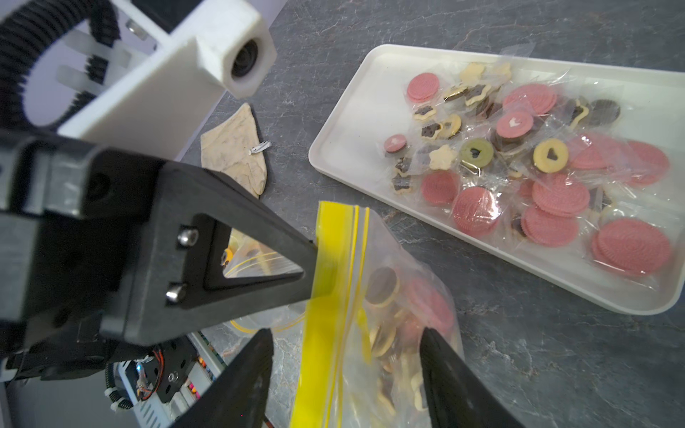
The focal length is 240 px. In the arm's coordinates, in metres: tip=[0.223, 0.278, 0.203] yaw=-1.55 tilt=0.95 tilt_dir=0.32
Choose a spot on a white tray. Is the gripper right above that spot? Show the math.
White tray: at (369, 115)
Spot straight below the gripper: (412, 334)
Offset right in the image ≈ -0.033 m
Offset up in the image ≈ 0.286 m
Image right, in the arm's axes = (cos(yaw), sin(yaw)) = (cos(-1.55), sin(-1.55)) = (0.021, -1.000)
Image up, in the arm's axes = (-sin(yaw), cos(yaw)) = (1.000, 0.021)
Move = offset right × image right + offset up × image up = -0.033 × (0.021, -1.000) + 0.286 × (1.000, 0.021) = (0.285, 0.039) m
New position = tip + move = (0.223, 0.278) + (0.285, 0.039) = (0.508, 0.317) m
Length of the move = √(0.285² + 0.039²) = 0.288 m
Lined up (within 0.02 m)? 0.288 ≥ 0.02, so no
